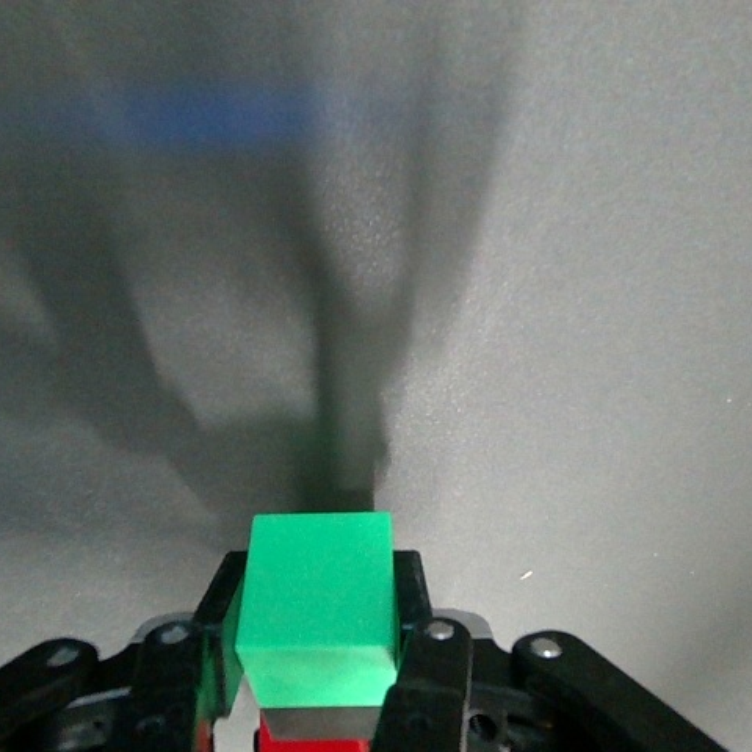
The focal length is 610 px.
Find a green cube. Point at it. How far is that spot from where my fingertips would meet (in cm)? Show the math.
Where the fingertips would meet: pixel (324, 612), depth ≈ 16.4 cm
Green cube: pixel (317, 635), depth ≈ 12.5 cm
Ahead = object depth − fingertip depth = 12.5 − 16.4 = -3.9 cm
Right of the fingertips ≈ 0.1 cm
Down from the fingertips ≈ -1.0 cm
Total distance = √(ahead² + right² + down²) = √((-3.9)² + 0.1² + (-1.0)²) = 4.0 cm
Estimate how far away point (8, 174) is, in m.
0.105
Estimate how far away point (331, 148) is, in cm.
10.8
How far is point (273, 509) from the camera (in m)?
0.173
